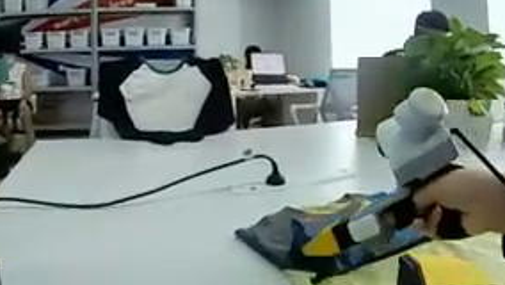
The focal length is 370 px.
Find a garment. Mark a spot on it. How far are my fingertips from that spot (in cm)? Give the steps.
Where the fingertips would meet: pixel (195, 238), depth ≈ 12.4 cm
Garment: pixel (148, 104), depth ≈ 127.9 cm
Forward = object depth - fingertip depth = 127.9 - 12.4 = 115.5 cm
Right of the fingertips ≈ -18.5 cm
Down from the fingertips ≈ -1.8 cm
Distance = √(forward² + right² + down²) = √(115.5² + (-18.5)² + (-1.8)²) = 117.0 cm
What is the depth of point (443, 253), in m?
0.354
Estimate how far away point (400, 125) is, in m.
0.300
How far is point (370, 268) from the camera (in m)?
0.358
